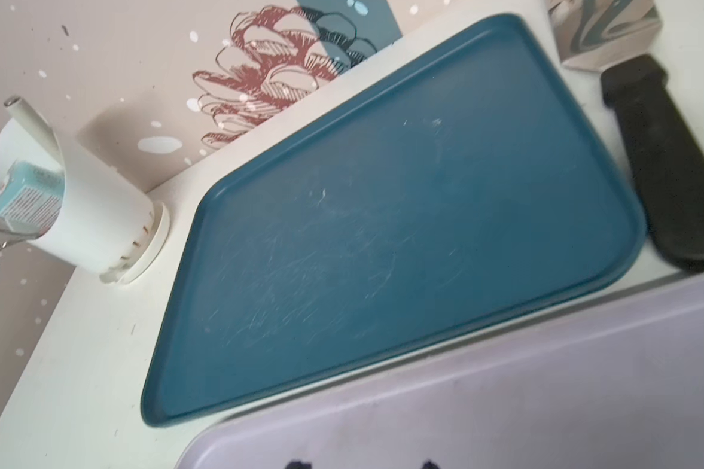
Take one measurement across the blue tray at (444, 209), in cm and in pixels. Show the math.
True span ≈ 38.8 cm
Opposite edges: (143, 393), (589, 125)
Apparent span = √((589 − 143)² + (393 − 125)²) = 520 px
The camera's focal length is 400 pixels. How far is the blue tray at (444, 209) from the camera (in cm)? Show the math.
Distance = focal length × true span ÷ apparent span = 400 × 38.8 ÷ 520 = 29.8 cm
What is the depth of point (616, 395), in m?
0.175
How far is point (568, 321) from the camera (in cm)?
19.6
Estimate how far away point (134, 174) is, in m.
0.614
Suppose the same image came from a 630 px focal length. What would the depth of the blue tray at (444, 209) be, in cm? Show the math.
Distance = focal length × true span ÷ apparent span = 630 × 38.8 ÷ 520 = 47.0 cm
